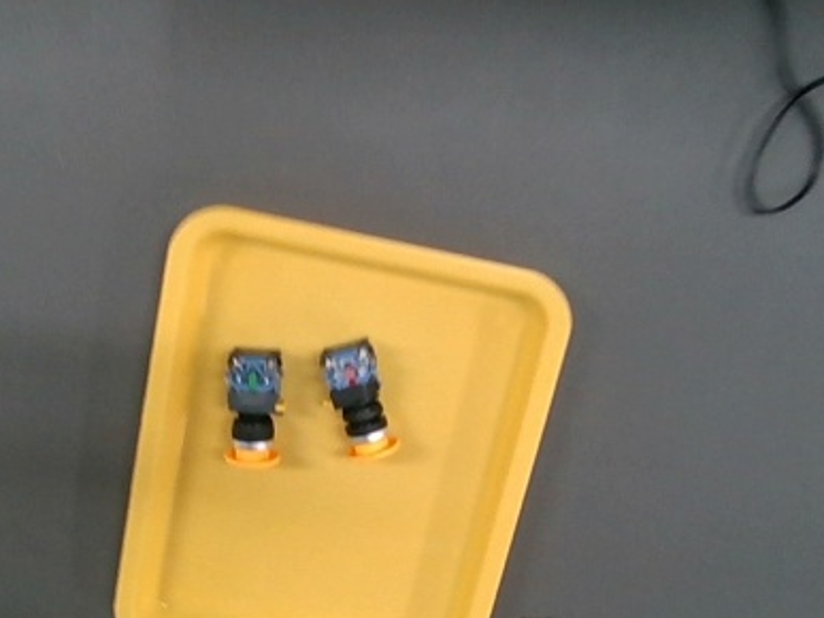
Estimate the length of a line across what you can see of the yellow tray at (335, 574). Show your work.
Actual size ~ 26.5 cm
Edge pixels: (143, 421), (520, 502)
Apparent size = sqrt((520 - 143)**2 + (502 - 421)**2) = 386 px
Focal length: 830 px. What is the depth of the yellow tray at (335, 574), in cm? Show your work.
Depth = focal length * actual size / apparent size = 830 * 26.5 / 386 = 57.0 cm
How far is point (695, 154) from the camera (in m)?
0.53
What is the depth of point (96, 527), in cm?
62.2
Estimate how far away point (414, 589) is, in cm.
61.4
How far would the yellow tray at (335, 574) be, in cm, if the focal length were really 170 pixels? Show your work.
Depth = focal length * actual size / apparent size = 170 * 26.5 / 386 = 11.7 cm
